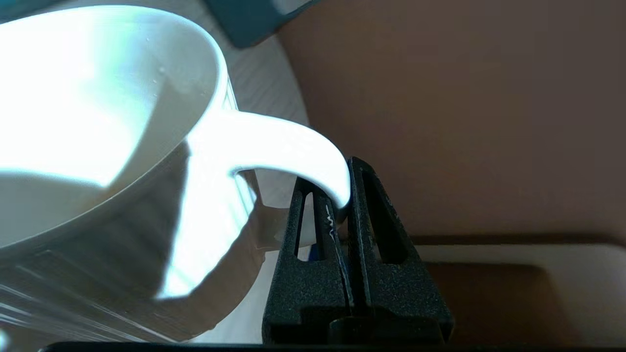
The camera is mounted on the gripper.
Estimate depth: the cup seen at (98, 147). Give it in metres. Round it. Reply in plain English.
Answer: About 0.13 meters.
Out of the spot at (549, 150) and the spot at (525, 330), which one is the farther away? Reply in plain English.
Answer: The more distant is the spot at (525, 330).
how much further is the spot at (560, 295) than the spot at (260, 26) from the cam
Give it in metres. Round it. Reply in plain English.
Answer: It's 0.17 meters farther away.
